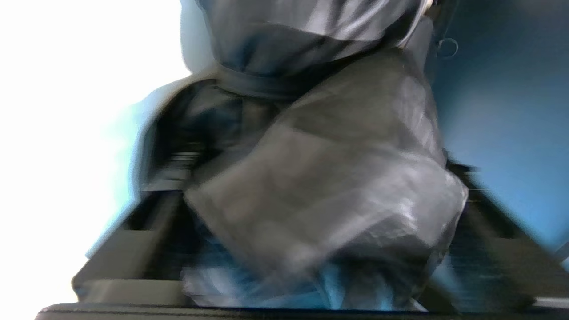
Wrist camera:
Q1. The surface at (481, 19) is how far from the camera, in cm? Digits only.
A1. 27.7

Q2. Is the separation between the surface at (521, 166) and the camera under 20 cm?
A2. no

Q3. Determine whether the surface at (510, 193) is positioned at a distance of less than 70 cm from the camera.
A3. yes

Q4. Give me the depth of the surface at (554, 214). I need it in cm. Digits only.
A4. 30.2

